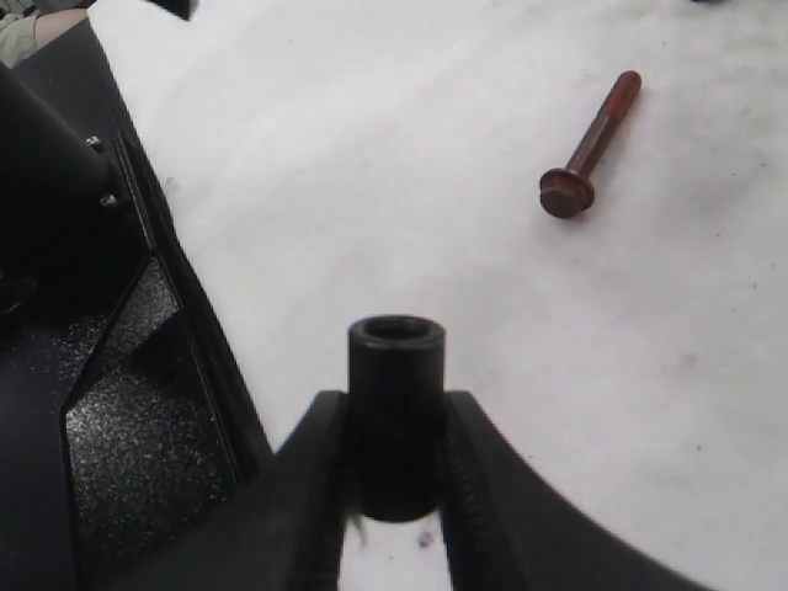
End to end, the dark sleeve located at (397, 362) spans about 0.04 m.
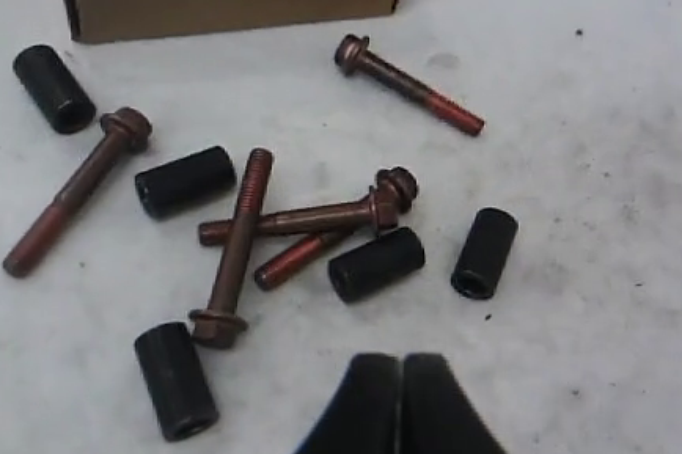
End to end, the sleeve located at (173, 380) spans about 0.04 m.
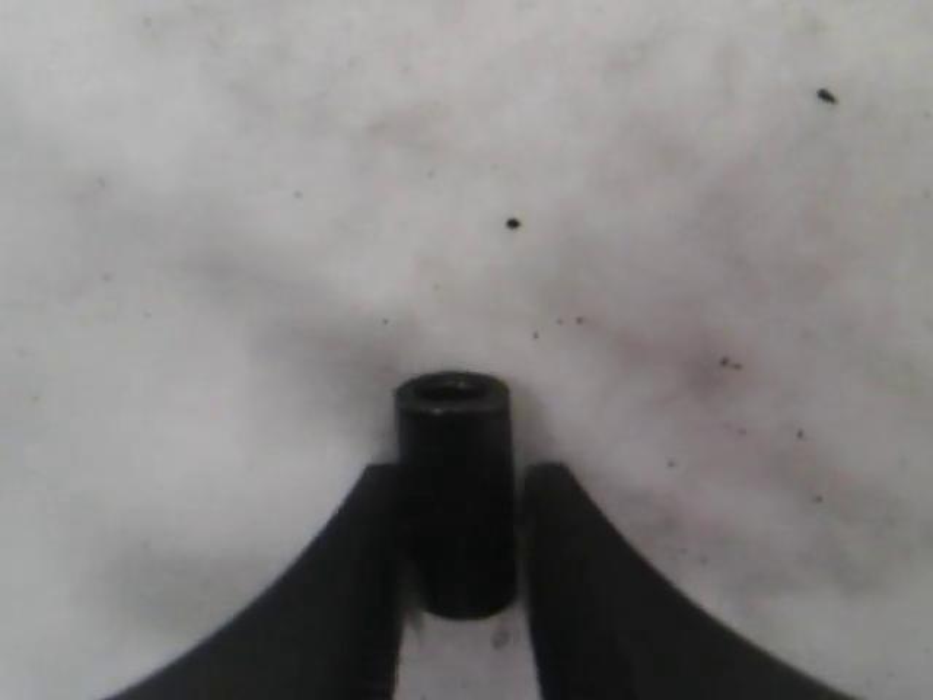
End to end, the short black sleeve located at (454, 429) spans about 0.04 m.
